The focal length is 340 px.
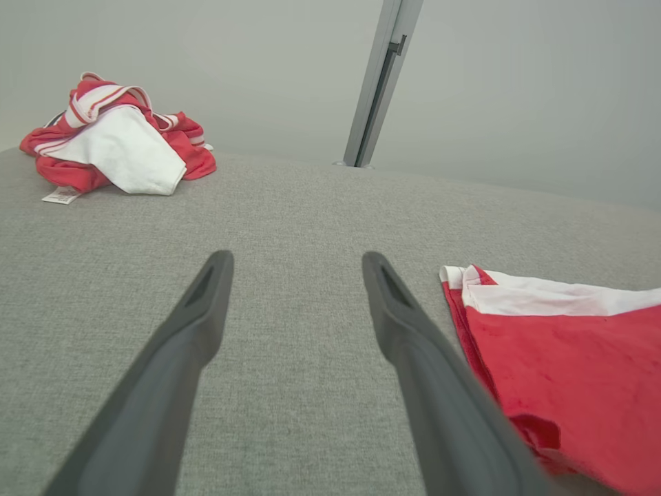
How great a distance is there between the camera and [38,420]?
0.155 meters

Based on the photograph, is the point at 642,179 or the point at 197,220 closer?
the point at 197,220

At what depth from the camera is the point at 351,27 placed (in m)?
0.585

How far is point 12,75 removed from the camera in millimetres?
560

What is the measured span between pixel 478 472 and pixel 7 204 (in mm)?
381

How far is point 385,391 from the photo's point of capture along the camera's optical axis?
20.5 cm

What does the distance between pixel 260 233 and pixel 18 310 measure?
173 millimetres

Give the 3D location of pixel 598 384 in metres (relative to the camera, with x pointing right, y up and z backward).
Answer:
(0.174, -0.088, -0.224)

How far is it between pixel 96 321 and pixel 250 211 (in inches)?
6.14

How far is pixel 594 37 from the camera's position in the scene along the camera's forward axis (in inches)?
24.80

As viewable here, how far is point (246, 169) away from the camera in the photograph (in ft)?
1.296

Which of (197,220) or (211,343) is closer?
(211,343)

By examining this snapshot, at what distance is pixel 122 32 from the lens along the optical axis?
545mm

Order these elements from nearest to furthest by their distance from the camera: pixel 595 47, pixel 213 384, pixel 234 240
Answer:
pixel 213 384
pixel 234 240
pixel 595 47

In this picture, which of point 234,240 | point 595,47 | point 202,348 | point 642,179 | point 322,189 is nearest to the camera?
point 202,348

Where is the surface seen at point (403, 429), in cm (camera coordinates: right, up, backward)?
(4.1, -10.1, -19.2)

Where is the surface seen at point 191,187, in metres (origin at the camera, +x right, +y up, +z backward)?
(-0.142, 0.062, -0.331)

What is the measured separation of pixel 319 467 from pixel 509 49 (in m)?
0.754

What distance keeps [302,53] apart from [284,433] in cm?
62.4

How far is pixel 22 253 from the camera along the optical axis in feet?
0.746

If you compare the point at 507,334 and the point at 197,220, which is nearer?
the point at 507,334

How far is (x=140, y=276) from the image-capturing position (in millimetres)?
230

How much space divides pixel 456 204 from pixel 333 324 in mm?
253
